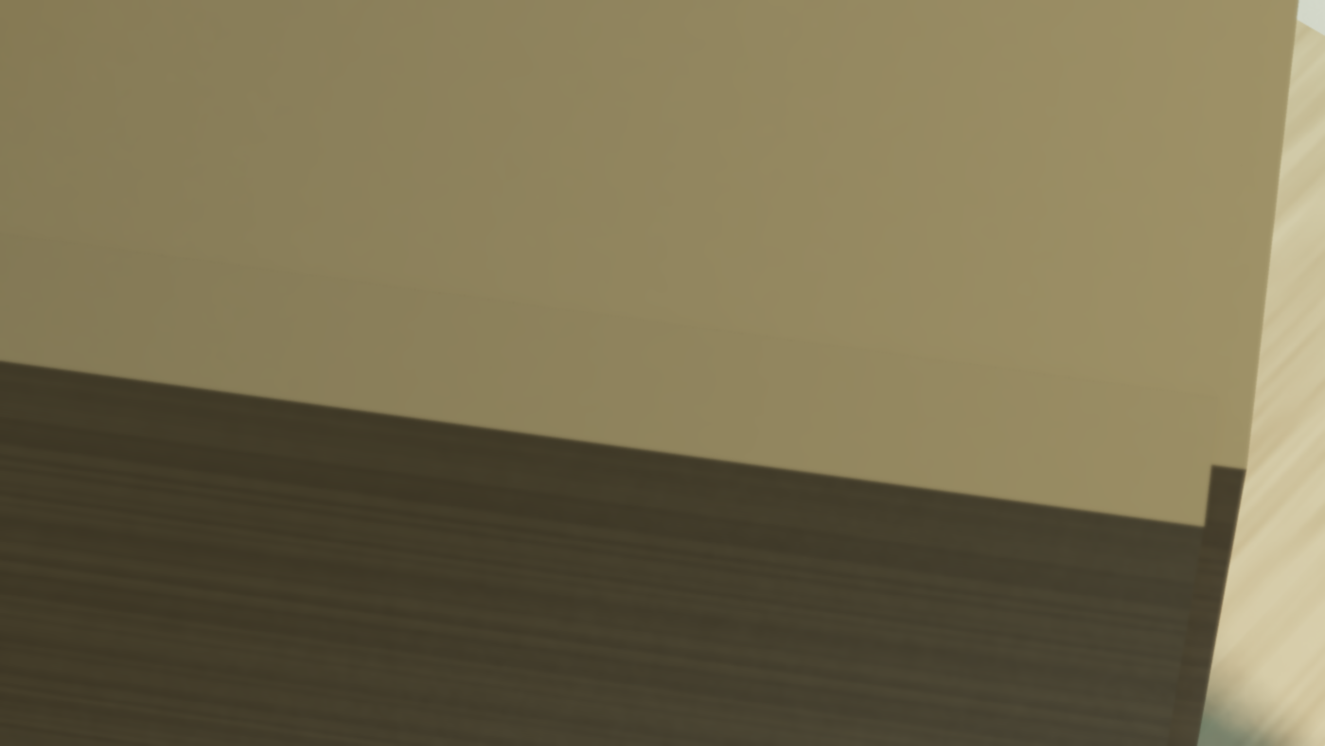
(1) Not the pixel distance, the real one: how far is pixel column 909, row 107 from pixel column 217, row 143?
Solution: 2.8 inches.
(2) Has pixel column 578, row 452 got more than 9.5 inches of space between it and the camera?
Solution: Yes.
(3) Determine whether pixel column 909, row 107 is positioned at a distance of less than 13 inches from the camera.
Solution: No.
